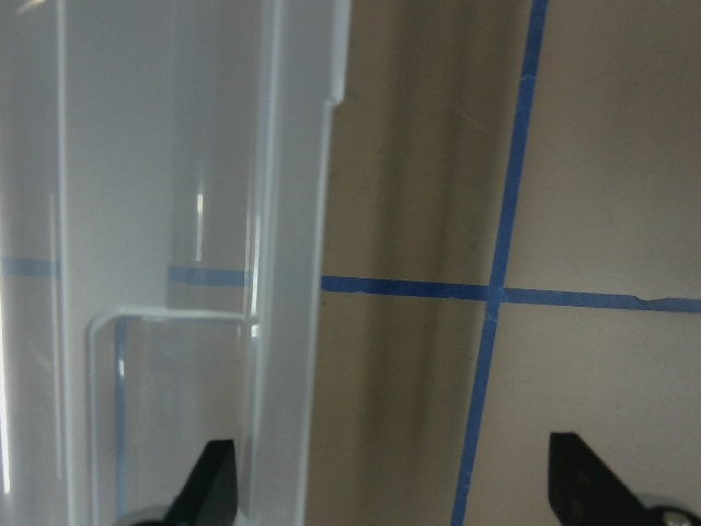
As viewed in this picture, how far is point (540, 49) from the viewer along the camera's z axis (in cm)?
30.3

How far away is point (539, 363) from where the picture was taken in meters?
0.347

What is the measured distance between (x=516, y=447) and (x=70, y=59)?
1.207 ft

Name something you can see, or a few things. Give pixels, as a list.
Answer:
- clear lid (164, 219)

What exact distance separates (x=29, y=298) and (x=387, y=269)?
0.210m

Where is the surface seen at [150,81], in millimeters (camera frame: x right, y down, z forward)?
(-110, -99, 277)

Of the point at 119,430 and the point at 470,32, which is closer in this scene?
the point at 470,32

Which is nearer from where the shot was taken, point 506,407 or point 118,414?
point 118,414

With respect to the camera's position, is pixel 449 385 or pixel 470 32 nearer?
pixel 470 32

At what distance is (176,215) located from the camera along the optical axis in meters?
0.294

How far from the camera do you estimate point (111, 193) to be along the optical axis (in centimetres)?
28.7

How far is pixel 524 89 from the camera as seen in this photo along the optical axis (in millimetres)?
307

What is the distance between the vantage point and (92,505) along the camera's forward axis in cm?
32.5

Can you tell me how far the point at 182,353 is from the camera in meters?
0.312

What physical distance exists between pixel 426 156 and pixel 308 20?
102 mm

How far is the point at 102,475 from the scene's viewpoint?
1.054 ft

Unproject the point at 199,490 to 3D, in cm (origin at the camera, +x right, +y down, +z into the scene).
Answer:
(-3.5, 5.2, 11.6)

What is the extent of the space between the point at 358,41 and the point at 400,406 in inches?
9.00
